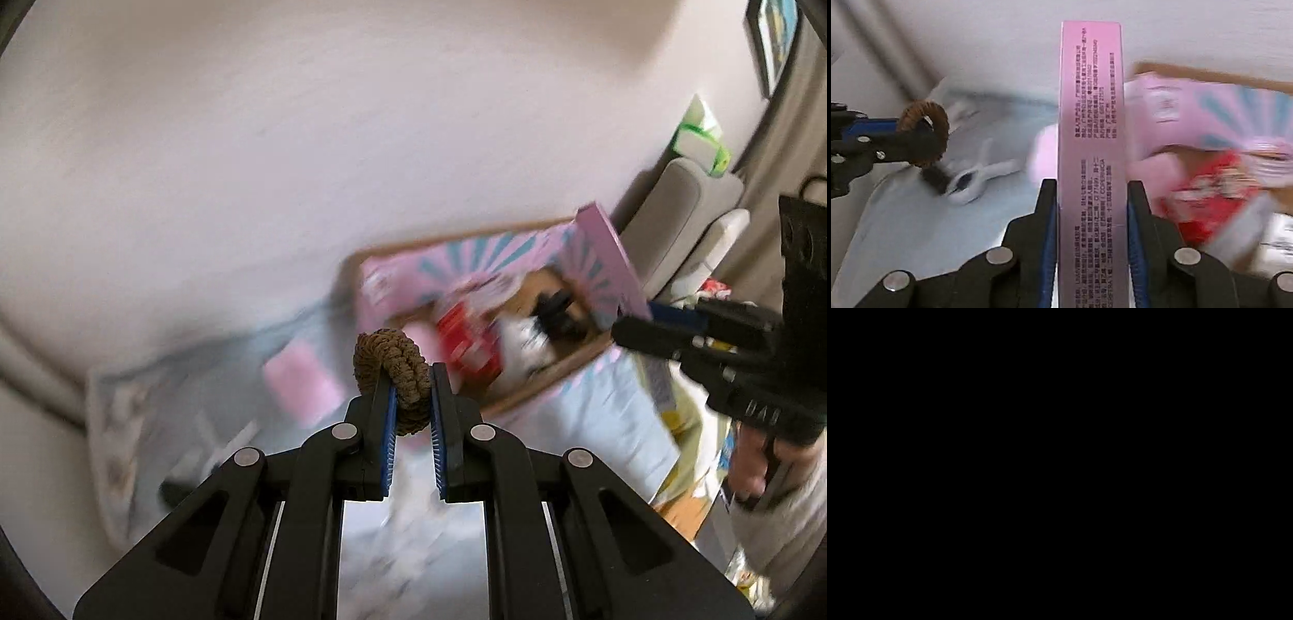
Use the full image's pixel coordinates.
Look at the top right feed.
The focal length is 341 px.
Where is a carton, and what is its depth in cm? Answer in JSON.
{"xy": [1092, 196], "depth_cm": 10.4}
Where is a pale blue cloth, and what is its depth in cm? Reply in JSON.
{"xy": [896, 225], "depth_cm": 43.8}
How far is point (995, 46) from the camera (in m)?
0.419
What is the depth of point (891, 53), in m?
0.467
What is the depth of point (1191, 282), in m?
0.065
